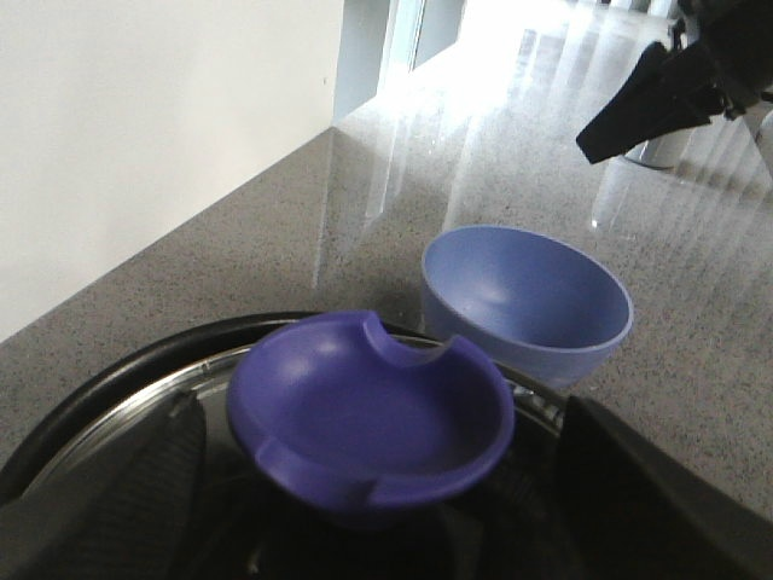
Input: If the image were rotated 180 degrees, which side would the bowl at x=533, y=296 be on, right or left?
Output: left
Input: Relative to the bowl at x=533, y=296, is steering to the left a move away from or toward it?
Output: away from
